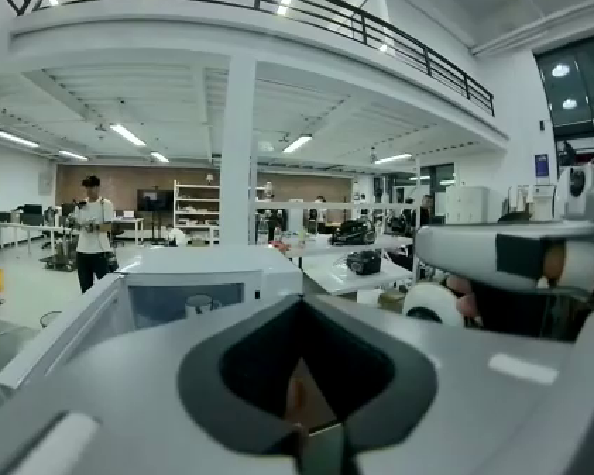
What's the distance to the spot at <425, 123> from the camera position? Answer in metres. 2.863 metres.
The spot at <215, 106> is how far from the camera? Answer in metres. 2.504 metres.
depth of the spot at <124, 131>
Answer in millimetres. 2298 millimetres.
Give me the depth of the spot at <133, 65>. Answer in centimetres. 135.1 centimetres.
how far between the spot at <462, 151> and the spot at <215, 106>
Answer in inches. 206.8 inches.
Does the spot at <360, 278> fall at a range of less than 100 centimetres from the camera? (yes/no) No.
